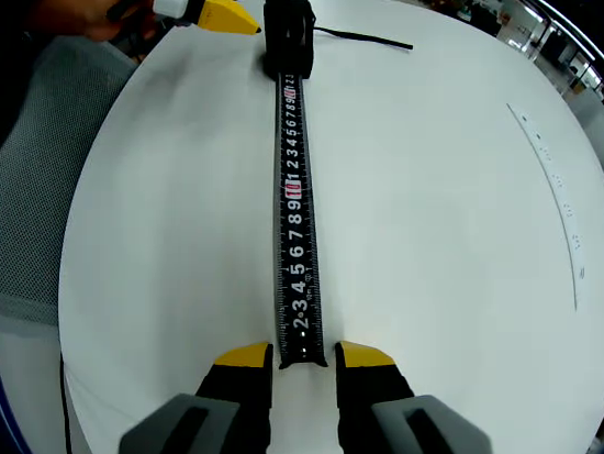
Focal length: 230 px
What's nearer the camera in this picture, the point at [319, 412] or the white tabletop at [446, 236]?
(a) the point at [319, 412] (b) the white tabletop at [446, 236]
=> (a) the point at [319, 412]
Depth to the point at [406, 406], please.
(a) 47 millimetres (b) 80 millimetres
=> (a) 47 millimetres
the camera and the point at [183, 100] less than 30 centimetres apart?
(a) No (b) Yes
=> (b) Yes
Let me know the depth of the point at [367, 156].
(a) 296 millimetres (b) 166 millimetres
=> (b) 166 millimetres
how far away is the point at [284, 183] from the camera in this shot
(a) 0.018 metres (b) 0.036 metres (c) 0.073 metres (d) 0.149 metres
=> (d) 0.149 metres
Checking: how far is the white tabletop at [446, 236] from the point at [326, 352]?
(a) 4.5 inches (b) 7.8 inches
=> (a) 4.5 inches
